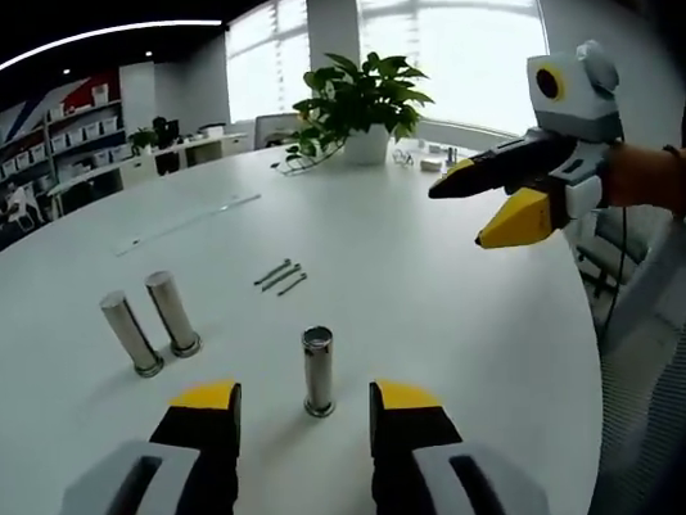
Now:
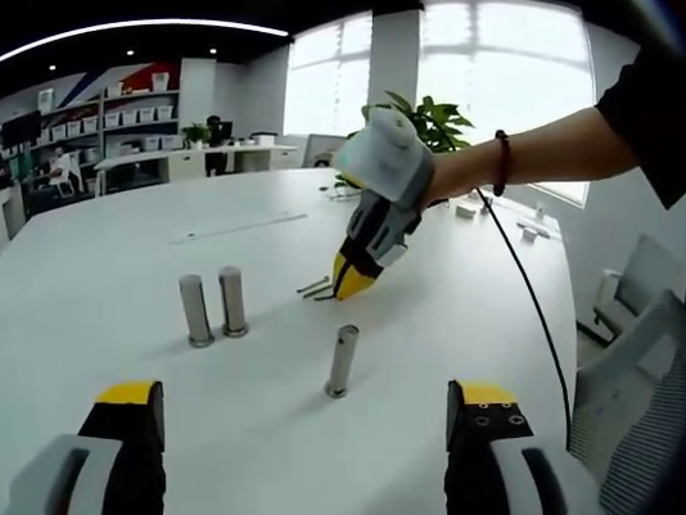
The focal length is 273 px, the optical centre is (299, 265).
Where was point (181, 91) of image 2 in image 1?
[123, 100]
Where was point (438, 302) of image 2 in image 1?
[424, 265]
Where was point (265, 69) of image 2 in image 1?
[203, 62]
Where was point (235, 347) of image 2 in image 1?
[189, 368]
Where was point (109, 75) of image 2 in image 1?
[49, 98]
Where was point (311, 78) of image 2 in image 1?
[251, 62]
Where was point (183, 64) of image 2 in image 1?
[120, 73]
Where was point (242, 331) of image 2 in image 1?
[194, 347]
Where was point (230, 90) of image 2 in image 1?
[172, 89]
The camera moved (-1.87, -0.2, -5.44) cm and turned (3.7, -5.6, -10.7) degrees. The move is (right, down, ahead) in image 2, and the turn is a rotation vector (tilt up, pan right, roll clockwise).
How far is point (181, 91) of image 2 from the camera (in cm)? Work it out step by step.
Same point in image 1: (123, 100)
Lens distortion: too large to triangulate
Estimated depth ≈ 414.4 cm
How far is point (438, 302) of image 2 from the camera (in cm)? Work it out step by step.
Same point in image 1: (424, 265)
Lens distortion: too large to triangulate
Estimated depth ≈ 31.4 cm
